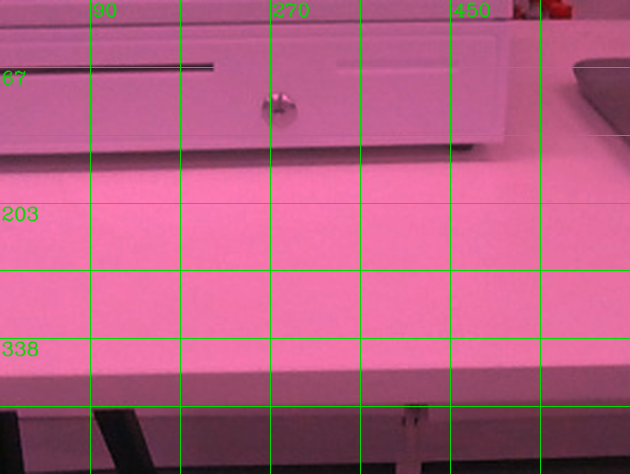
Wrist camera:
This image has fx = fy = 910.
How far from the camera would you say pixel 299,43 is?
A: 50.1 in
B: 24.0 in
B
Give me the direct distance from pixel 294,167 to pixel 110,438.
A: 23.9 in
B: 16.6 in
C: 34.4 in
A
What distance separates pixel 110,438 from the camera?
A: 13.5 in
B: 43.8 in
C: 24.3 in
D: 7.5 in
B
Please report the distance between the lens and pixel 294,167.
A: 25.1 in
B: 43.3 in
A
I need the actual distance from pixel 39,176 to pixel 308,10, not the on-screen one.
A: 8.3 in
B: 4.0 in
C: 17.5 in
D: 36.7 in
A
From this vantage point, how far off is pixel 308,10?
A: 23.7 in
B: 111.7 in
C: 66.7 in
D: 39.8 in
A
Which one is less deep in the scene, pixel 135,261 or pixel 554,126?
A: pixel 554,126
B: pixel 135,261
B
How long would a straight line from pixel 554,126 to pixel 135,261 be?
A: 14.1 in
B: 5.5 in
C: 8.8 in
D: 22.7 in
A
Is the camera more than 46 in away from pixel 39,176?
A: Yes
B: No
B
